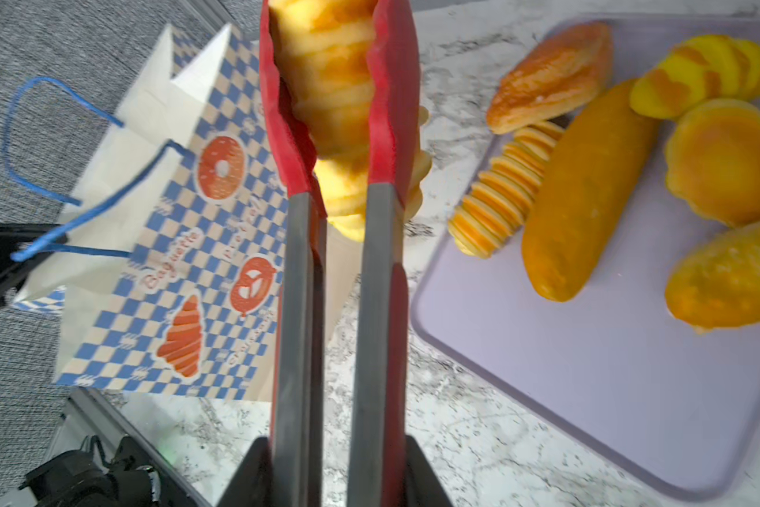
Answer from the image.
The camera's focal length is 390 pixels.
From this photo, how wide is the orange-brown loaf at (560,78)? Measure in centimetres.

7.5 cm.

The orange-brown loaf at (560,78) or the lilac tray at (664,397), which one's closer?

The lilac tray.

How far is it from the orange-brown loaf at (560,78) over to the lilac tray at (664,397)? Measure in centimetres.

27.8 cm.

